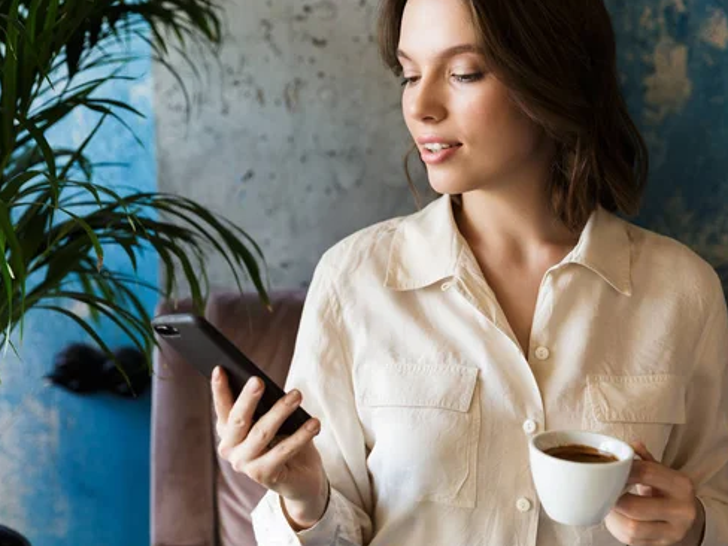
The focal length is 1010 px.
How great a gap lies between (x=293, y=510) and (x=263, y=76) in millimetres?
909

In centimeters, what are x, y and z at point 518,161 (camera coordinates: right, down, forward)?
(20, -15, 133)

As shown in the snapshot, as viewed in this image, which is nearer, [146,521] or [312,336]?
[312,336]

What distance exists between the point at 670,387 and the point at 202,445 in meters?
0.82

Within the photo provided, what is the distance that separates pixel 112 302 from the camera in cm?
148

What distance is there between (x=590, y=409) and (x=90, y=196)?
1102 millimetres

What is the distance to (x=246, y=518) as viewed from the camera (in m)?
1.75

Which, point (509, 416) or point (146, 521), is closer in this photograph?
point (509, 416)

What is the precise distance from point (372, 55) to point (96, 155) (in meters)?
0.56

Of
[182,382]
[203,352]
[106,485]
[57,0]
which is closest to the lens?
[203,352]

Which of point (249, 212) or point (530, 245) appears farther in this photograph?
point (249, 212)

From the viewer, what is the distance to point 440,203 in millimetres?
1447

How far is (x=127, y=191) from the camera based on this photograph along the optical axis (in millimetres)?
1928

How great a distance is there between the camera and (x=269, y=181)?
188 cm

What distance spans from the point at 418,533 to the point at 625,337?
380 millimetres

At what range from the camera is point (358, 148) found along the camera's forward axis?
188 cm

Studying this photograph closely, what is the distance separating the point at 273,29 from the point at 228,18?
0.08m

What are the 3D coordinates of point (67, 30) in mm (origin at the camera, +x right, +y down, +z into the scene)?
(-413, -338, 1404)

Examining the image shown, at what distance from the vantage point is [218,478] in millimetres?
1781

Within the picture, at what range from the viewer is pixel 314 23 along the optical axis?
1825mm

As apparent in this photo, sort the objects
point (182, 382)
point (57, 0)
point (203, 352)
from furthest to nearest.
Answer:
point (182, 382) > point (57, 0) > point (203, 352)

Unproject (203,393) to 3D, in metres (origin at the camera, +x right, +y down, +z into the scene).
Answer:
(-0.28, 0.21, 1.77)

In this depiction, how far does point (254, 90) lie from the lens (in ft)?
6.07
